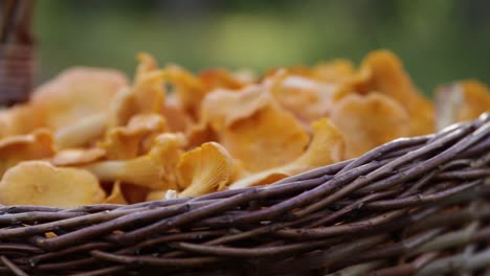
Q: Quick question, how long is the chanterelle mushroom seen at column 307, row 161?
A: 6.0 cm.
